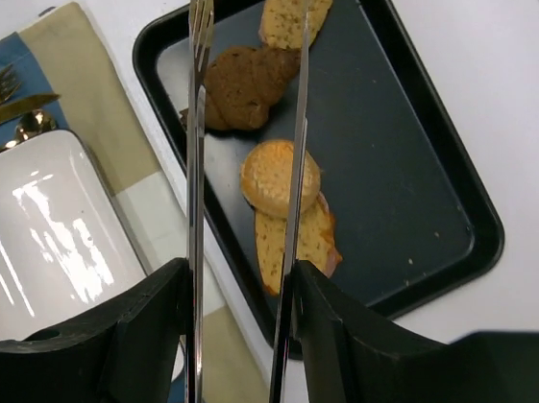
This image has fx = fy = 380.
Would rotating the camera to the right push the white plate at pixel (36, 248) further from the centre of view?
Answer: Yes.
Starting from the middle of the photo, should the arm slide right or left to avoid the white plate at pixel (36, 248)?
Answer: Right.
